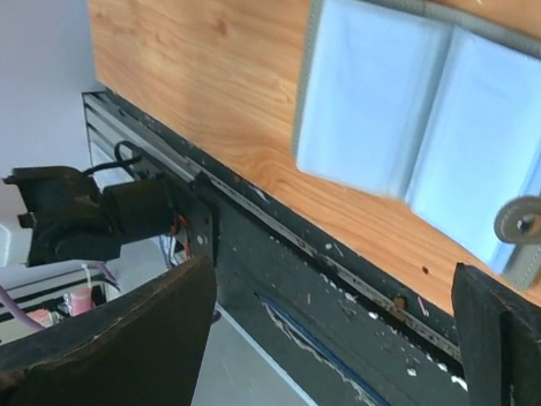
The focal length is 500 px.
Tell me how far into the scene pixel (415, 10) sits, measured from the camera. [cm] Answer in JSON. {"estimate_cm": 22.2}
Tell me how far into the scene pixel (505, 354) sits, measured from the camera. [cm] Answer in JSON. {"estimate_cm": 8.9}
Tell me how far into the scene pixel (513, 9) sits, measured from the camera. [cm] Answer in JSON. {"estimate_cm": 19.5}
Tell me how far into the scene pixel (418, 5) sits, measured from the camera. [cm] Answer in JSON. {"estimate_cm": 22.3}
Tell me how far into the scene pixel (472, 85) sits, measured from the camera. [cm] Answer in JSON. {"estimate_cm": 20.9}
